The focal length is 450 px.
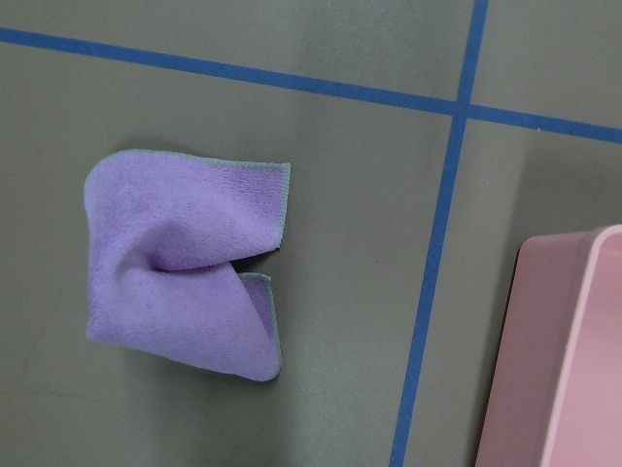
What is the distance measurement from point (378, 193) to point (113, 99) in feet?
0.68

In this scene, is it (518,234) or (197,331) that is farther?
(518,234)

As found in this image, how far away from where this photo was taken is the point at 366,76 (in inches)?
12.85

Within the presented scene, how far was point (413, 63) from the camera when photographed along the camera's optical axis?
325 mm

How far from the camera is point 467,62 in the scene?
32.4 centimetres

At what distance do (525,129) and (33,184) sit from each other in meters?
0.36

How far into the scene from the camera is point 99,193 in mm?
266

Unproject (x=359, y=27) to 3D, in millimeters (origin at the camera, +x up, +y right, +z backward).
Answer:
(148, 34, -325)

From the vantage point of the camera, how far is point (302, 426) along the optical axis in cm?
33.7

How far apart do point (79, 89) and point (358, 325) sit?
0.888 ft

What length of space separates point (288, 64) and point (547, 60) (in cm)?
18.7

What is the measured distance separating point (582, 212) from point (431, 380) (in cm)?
16.4

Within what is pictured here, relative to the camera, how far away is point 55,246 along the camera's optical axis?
337 mm

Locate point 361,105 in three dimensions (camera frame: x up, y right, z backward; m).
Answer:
(0.092, 0.036, -0.327)

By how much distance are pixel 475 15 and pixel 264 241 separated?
22.2 centimetres

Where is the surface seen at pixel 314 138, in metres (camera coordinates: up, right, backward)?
(0.068, 0.002, -0.329)

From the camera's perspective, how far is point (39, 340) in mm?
340

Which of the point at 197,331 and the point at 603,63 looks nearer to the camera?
the point at 197,331

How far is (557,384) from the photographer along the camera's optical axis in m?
0.23

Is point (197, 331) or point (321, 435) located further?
point (321, 435)

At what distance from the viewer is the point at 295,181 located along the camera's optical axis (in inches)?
13.00
